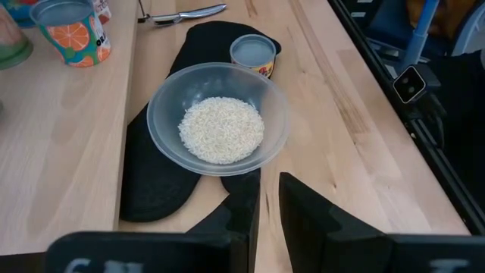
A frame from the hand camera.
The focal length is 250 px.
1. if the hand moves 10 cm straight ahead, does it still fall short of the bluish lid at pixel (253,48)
yes
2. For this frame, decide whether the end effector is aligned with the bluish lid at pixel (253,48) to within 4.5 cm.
no
